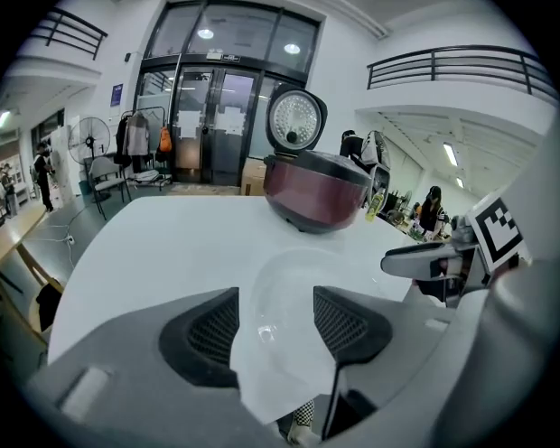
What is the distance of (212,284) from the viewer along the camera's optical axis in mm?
208

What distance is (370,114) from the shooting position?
2.326 metres

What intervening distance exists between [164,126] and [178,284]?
9.850ft

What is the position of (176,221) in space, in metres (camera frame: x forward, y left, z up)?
(0.312, 0.277, 0.005)

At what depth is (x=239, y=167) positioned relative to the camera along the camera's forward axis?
8.873 feet

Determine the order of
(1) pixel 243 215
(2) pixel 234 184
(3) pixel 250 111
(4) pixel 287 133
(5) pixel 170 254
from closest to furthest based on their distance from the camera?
(5) pixel 170 254
(1) pixel 243 215
(4) pixel 287 133
(3) pixel 250 111
(2) pixel 234 184

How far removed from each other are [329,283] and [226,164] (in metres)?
2.979

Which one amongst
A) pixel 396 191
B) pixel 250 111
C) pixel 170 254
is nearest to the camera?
pixel 170 254

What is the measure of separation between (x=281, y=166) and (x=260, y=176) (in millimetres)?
2001

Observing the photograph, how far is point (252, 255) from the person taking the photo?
0.286 m

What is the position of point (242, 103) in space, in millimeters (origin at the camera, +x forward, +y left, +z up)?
(2028, 703, 2308)

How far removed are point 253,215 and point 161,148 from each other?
103.26 inches

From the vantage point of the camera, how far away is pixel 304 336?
161mm

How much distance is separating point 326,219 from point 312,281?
0.142 m

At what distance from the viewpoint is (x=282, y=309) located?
0.193 metres

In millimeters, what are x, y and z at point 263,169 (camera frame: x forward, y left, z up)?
(2383, 305, 1006)

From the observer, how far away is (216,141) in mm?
2296

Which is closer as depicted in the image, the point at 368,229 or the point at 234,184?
the point at 368,229

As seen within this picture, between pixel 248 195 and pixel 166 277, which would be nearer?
pixel 166 277

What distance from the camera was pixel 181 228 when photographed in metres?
0.297

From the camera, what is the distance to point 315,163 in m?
0.262

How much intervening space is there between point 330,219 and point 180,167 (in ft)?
10.623

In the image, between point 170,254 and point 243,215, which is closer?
point 170,254
